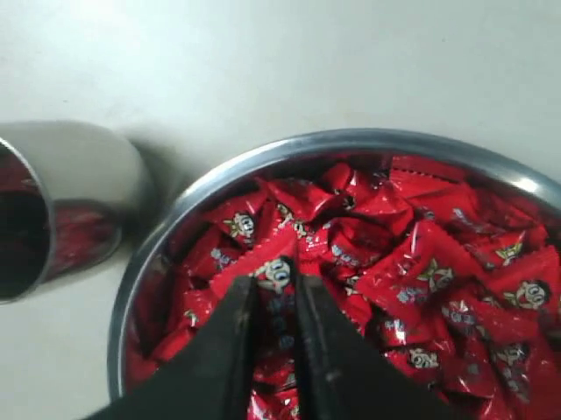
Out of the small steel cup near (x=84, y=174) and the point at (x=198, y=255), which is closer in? the small steel cup near (x=84, y=174)
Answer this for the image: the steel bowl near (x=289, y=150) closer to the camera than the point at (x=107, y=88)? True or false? true
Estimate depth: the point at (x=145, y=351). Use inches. 8.3 inches
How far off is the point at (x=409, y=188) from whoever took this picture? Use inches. 6.7 inches
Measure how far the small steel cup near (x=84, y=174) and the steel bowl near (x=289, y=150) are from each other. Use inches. 3.1 inches
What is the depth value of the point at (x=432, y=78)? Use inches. 7.0 inches
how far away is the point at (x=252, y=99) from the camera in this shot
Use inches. 8.0 inches
